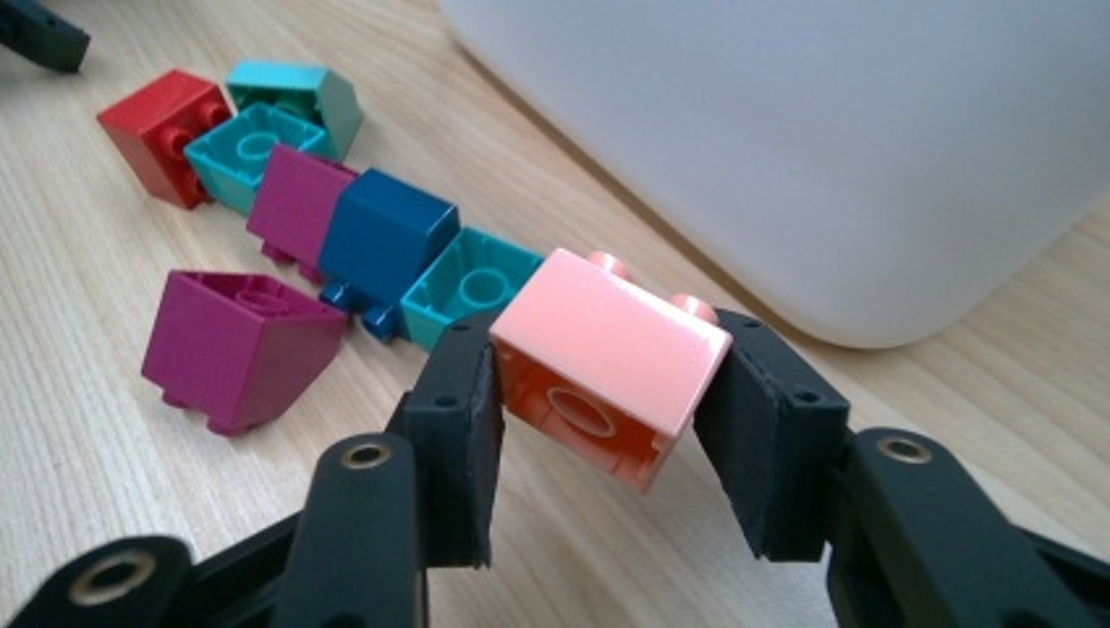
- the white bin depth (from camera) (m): 0.125
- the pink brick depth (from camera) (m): 0.084
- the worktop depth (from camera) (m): 0.145
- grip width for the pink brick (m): 0.031
